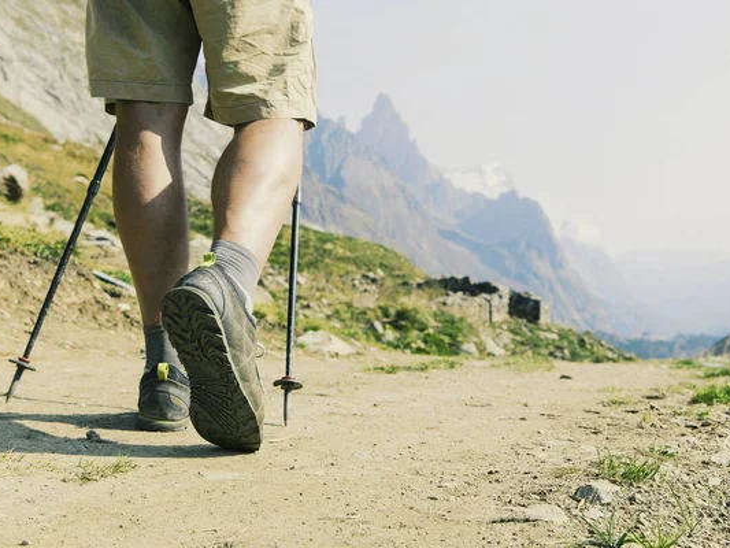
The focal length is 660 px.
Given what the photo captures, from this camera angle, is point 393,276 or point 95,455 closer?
point 95,455

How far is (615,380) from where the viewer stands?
645 cm

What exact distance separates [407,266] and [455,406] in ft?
76.0

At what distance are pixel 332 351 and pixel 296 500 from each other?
591 centimetres

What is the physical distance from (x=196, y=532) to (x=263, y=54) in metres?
1.62

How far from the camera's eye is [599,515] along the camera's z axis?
173 centimetres

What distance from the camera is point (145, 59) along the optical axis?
8.00ft

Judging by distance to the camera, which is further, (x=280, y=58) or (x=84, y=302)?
(x=84, y=302)

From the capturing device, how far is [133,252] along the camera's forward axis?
2536 mm

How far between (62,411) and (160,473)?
1212 mm

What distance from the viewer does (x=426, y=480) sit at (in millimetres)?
2077

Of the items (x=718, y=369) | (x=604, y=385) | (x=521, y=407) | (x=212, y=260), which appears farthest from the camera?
(x=718, y=369)

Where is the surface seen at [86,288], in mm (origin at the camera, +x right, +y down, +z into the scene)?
(-2864, 148, 6851)

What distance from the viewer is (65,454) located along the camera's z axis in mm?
2226

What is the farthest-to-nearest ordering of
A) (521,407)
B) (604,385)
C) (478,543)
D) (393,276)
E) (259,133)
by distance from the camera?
(393,276)
(604,385)
(521,407)
(259,133)
(478,543)

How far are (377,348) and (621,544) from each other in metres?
7.69

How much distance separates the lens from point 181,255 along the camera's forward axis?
2564 millimetres

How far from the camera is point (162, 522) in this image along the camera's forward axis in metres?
1.64

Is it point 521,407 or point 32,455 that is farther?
point 521,407

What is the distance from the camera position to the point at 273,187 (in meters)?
2.29

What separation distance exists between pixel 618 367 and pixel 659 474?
7.45 metres

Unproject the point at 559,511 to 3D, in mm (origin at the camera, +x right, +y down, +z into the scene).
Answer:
(512, 626, 1745)

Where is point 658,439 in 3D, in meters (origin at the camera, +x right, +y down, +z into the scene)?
(1.23, 0.69, 2.78)
